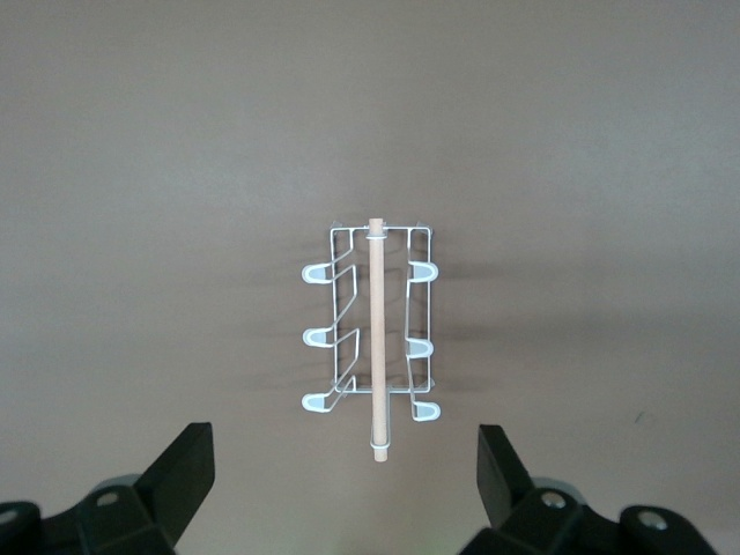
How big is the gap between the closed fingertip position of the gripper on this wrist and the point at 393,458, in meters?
0.53

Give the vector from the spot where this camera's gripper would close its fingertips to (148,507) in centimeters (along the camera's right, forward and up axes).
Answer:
(-4.6, -5.2, 0.6)

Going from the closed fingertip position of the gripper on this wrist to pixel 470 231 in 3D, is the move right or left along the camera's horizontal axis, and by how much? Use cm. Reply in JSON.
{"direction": "right", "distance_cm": 13.9}

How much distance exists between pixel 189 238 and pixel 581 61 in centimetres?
56.2

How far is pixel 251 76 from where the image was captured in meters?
0.58

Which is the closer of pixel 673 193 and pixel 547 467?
pixel 673 193

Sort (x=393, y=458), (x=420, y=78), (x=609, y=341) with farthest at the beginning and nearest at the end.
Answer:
(x=393, y=458) → (x=609, y=341) → (x=420, y=78)

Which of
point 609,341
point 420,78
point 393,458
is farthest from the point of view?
point 393,458

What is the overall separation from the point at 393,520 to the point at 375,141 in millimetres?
547

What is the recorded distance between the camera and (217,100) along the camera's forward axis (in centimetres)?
58.7

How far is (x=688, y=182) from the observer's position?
57.4 centimetres

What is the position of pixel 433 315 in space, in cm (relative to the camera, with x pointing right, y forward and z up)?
(8.1, 61.6, -4.5)

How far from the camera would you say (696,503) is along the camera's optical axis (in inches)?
25.14

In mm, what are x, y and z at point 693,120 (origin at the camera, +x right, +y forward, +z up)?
(405, 563, 205)

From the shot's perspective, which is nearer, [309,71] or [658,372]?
[309,71]

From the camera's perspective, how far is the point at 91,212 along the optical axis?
2.021 feet

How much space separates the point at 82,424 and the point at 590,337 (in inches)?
29.40

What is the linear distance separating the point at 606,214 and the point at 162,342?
2.087ft

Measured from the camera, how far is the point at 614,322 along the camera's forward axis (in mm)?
606

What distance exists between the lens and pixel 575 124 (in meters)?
0.57

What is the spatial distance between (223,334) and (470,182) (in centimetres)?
39.9

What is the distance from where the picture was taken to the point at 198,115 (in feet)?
1.94

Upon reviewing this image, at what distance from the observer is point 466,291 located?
0.61 meters

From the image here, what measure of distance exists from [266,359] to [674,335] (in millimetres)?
564

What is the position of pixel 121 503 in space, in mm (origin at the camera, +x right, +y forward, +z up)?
(-61, 108, -54)

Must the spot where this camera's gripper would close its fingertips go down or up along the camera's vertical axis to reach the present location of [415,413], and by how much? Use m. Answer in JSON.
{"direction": "down", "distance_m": 0.076}

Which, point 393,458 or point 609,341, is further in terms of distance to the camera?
point 393,458
